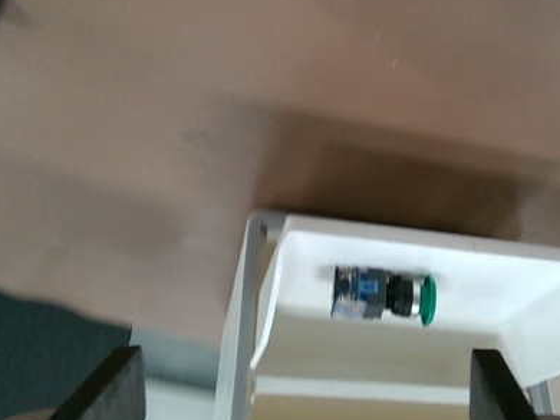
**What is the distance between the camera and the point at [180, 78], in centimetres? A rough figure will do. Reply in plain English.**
From the lens, the point at [180, 78] is about 39 centimetres away.

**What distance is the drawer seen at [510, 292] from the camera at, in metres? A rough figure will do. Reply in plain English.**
The distance between the lens and the drawer seen at [510, 292] is 0.54 metres.

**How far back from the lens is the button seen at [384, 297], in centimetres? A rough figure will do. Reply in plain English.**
Seen from the camera, the button seen at [384, 297] lies at a depth of 48 centimetres.

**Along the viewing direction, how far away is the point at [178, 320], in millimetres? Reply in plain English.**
The depth of the point at [178, 320] is 842 millimetres.

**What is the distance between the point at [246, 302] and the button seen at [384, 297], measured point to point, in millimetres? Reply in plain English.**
The actual distance between the point at [246, 302] and the button seen at [384, 297] is close to 118 millimetres.

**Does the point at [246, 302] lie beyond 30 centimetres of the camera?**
Yes.

